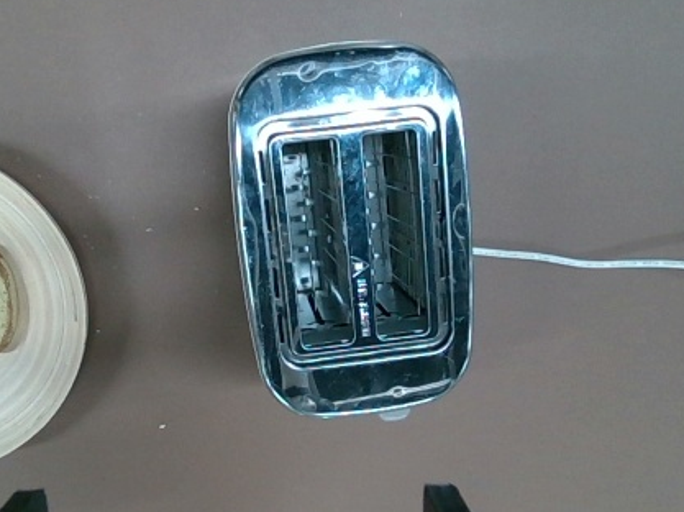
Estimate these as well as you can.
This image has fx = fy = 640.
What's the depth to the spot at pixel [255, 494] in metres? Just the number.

0.640

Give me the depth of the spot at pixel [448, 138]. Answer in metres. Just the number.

0.420

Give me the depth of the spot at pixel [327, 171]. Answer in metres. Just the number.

0.435

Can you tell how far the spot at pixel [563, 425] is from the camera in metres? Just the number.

0.676

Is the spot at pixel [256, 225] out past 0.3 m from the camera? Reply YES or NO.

YES.

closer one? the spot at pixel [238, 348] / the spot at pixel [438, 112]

spot at pixel [438, 112]

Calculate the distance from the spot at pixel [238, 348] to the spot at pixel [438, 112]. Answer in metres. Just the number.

0.312

